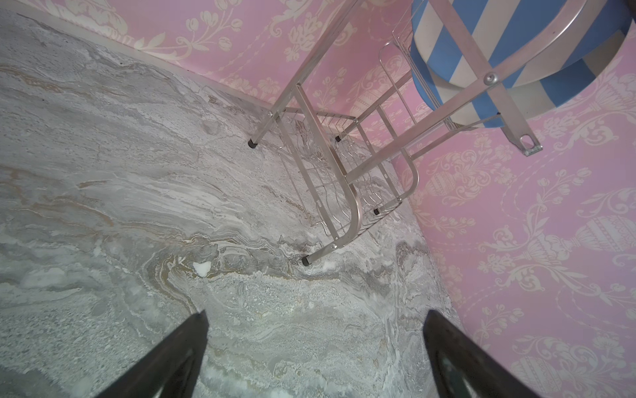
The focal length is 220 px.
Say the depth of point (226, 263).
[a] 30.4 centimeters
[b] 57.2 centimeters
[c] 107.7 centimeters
[a] 30.4 centimeters
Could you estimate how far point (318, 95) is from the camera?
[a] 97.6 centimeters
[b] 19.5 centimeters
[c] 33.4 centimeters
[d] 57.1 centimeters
[d] 57.1 centimeters
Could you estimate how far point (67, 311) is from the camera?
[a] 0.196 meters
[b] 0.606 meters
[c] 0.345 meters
[a] 0.196 meters
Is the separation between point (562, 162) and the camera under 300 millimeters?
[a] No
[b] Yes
[a] No
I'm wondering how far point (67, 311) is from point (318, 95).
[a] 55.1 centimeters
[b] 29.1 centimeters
[a] 55.1 centimeters
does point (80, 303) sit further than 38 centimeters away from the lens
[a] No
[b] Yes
[a] No
